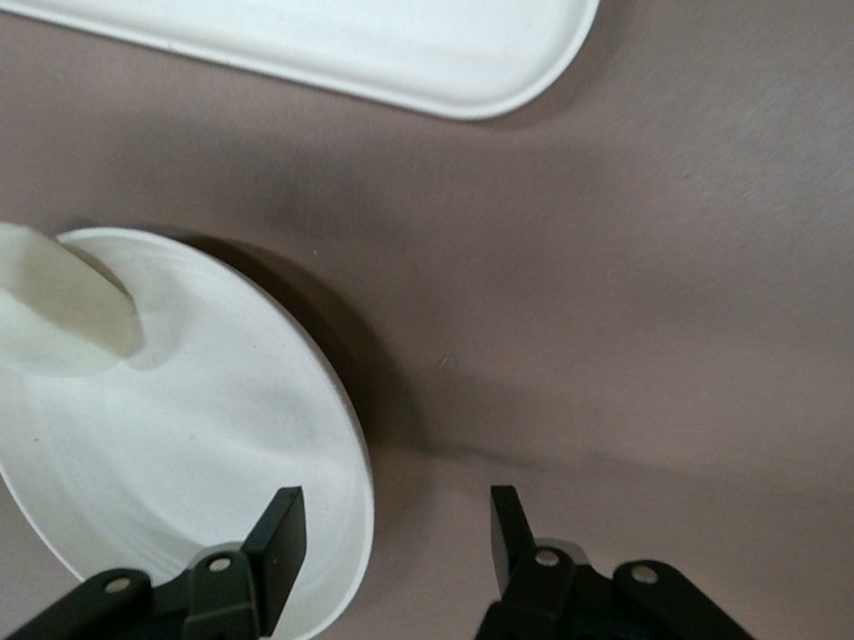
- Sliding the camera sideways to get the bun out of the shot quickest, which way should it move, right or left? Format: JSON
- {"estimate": "right"}
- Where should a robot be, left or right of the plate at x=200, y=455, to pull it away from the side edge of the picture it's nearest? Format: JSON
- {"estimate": "right"}
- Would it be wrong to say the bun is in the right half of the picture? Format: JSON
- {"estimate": "yes"}
